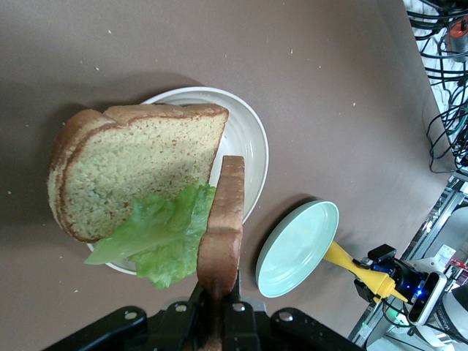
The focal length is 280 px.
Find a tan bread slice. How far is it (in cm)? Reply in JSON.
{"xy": [115, 156], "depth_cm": 18.8}
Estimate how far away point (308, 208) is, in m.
0.437
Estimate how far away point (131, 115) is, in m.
0.184
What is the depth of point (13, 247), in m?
0.217
